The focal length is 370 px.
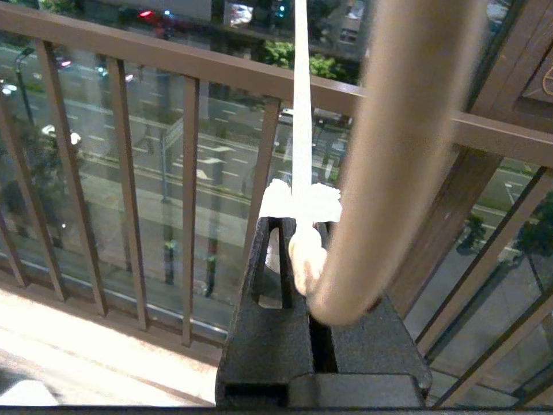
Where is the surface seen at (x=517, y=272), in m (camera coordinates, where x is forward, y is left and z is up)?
(0.619, -0.396, -0.107)

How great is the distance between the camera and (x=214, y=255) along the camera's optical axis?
814mm

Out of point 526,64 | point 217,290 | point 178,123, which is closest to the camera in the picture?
point 526,64

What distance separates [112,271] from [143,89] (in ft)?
1.820

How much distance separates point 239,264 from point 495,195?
49.9cm

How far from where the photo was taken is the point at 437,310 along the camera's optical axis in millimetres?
703

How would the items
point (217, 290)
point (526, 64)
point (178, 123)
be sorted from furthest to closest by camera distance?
point (217, 290) > point (178, 123) > point (526, 64)

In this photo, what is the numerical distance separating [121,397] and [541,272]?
3.858ft

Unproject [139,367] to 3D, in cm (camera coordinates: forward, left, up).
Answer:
(101.4, 38.0, -44.2)

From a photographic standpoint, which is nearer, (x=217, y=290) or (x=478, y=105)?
(x=478, y=105)

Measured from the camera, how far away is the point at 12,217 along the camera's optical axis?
0.949m

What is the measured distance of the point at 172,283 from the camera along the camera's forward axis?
3.049ft

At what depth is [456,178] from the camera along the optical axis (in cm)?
55.3

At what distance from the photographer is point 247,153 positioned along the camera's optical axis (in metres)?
0.633

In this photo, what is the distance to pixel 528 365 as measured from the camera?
0.738 metres

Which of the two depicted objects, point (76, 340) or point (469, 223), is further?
point (76, 340)

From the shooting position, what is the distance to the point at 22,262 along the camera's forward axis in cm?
106.4

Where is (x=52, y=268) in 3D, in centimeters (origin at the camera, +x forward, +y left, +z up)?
(99.0, 61.0, -16.5)

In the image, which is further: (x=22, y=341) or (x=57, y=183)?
(x=22, y=341)

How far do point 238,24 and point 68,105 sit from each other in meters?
0.370

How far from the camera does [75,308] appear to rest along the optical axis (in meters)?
1.083

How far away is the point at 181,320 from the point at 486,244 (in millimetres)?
760

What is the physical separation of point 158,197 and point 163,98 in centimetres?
22.2
